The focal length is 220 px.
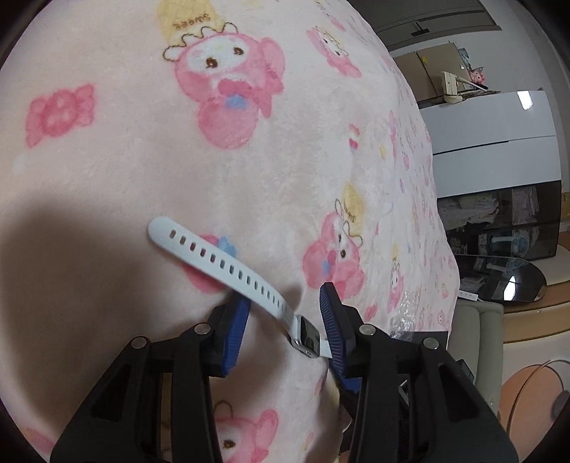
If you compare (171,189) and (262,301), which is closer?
(171,189)

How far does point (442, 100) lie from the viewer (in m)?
1.144

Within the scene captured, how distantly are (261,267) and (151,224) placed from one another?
2.33 inches

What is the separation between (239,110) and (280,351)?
133mm

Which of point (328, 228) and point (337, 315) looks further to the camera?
point (328, 228)

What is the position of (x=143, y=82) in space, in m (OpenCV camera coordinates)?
(-0.056, -0.060, 0.058)

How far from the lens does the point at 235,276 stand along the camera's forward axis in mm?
93

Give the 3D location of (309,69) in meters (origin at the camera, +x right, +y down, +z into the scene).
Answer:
(0.021, -0.128, 0.137)

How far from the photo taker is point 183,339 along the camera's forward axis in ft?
0.220

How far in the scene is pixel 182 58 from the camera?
0.223 ft

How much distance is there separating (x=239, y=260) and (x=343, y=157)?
0.126 m

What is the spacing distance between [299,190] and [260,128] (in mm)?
45

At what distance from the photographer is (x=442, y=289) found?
2.776 ft

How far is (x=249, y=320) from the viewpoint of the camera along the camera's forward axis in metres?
0.103

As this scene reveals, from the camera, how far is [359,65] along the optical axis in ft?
0.659

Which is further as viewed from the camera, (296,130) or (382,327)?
(382,327)

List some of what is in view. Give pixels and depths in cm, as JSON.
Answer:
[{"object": "pink blanket", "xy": [142, 160], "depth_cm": 6.5}, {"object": "white watch", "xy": [228, 270], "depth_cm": 9.1}]

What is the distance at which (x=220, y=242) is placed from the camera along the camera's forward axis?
0.305 ft
